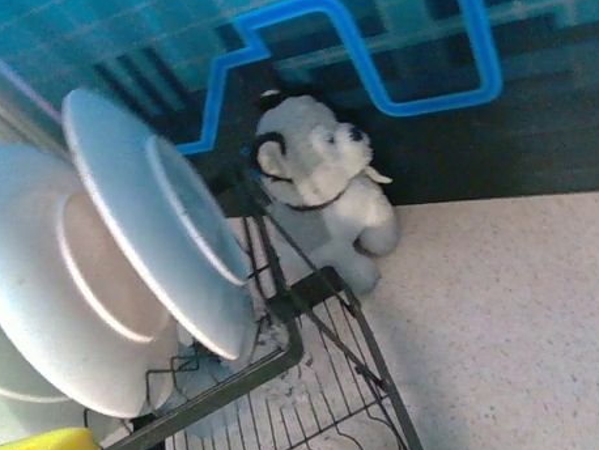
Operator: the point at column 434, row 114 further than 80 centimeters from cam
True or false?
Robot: False
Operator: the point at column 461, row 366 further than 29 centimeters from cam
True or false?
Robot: True
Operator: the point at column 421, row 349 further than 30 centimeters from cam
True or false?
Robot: True
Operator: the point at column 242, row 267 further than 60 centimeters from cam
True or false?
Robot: False
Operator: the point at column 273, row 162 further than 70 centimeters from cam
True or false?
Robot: False
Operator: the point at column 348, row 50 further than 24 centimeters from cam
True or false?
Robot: True
